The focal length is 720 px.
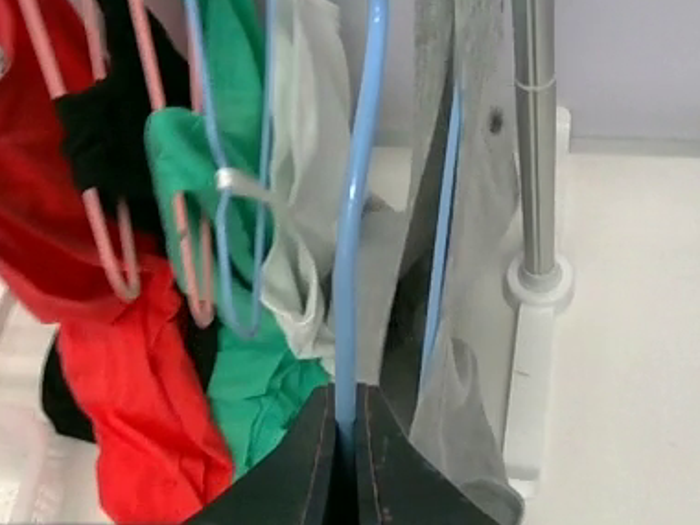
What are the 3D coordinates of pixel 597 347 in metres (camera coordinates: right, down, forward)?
(0.207, 0.071, 0.596)

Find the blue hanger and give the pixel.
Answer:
(365, 142)

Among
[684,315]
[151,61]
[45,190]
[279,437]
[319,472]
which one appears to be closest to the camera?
[319,472]

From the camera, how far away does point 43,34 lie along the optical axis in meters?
0.53

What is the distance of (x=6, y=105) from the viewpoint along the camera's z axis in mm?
476

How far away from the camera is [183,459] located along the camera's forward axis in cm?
55.4

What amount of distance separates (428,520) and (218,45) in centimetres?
45.0

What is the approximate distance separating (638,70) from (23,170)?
50.8 centimetres

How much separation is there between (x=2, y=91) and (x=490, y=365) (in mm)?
418

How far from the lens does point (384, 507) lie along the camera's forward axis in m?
0.08

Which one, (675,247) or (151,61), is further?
(675,247)

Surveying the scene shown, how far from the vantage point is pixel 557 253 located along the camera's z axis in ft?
2.02

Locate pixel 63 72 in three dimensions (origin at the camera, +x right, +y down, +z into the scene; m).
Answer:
(-0.214, -0.141, 0.546)

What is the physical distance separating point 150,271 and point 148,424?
0.12 meters

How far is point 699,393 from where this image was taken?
1.845 feet

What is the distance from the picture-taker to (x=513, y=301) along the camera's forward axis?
61.9 centimetres

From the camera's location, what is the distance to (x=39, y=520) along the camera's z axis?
0.54 metres

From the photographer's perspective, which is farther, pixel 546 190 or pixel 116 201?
pixel 546 190
